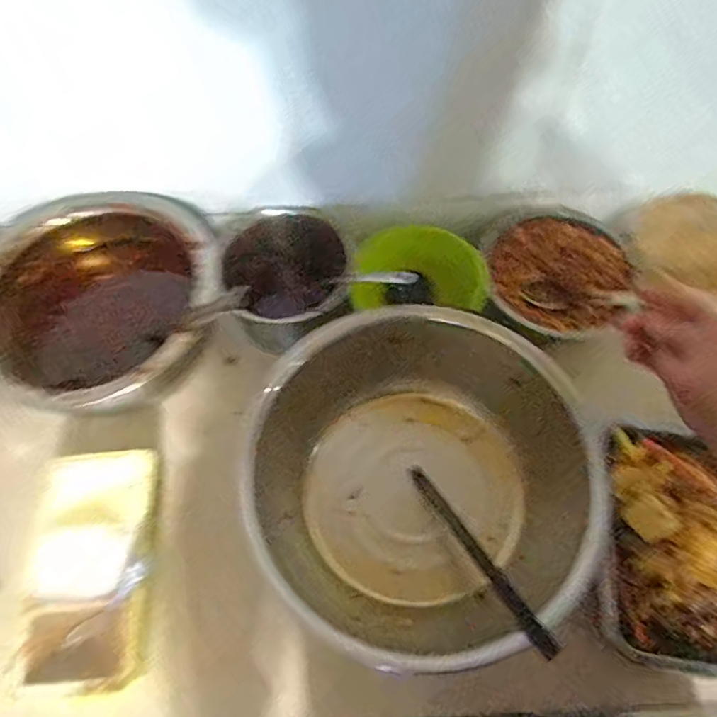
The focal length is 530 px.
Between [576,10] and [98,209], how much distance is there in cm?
59.7

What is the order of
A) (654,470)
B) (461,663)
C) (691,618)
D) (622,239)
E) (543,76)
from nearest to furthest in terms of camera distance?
(461,663) → (691,618) → (654,470) → (543,76) → (622,239)

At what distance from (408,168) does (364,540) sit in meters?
0.548

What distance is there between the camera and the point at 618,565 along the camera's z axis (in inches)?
22.57

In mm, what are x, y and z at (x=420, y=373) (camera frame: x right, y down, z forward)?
(78, 19, 669)

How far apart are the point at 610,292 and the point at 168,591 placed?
649 mm

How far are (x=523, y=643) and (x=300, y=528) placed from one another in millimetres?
263

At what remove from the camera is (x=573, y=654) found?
0.560 m

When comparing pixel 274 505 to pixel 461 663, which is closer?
pixel 461 663

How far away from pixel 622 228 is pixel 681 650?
1.823 feet

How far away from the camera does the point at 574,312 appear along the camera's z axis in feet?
2.332

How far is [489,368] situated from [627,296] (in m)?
0.217

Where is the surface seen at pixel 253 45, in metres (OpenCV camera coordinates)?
(-0.160, -0.479, 0.815)

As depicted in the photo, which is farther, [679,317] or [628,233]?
[628,233]

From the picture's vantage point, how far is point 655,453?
63.3 centimetres

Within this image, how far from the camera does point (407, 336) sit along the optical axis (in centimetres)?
65.3

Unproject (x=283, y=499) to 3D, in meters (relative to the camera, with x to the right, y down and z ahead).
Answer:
(-0.087, 0.164, 0.621)

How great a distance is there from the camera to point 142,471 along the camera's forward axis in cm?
59.2

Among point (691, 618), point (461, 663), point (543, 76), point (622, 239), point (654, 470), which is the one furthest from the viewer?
point (622, 239)

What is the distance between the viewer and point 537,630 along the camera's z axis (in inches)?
17.85

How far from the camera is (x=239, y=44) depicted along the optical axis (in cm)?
81.8

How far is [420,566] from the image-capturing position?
2.005ft
